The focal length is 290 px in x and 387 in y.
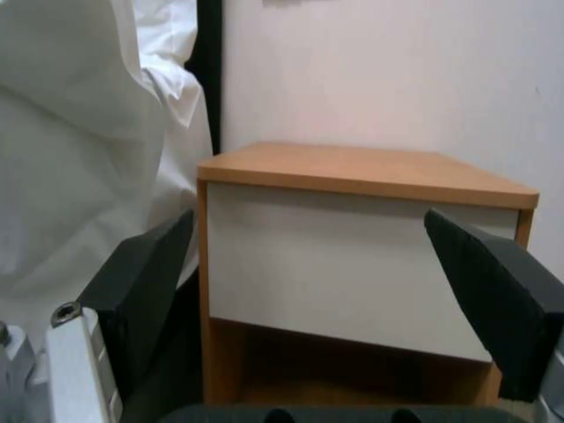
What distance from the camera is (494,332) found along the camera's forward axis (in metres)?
0.08

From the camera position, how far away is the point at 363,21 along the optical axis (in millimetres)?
603

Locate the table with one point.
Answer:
(365, 170)

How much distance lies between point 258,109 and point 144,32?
271 millimetres

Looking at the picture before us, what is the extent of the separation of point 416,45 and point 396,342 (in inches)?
18.22

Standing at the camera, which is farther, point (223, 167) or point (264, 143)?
point (264, 143)

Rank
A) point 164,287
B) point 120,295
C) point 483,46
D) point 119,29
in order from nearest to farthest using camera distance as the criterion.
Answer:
point 120,295
point 164,287
point 119,29
point 483,46

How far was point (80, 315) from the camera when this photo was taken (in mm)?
71

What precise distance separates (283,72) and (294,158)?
268 millimetres

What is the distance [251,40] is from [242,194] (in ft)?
1.28

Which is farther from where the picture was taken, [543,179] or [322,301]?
[543,179]

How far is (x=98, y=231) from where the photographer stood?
220 millimetres

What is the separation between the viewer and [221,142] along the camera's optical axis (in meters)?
0.69

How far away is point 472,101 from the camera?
1.962ft

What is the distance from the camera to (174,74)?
1.443 feet

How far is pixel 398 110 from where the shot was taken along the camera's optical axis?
0.62 m

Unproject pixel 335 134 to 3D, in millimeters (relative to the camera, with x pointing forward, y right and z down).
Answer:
(654, 115, -129)

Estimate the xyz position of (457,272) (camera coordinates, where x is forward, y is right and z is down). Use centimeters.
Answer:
(10.1, 6.0, 1.6)
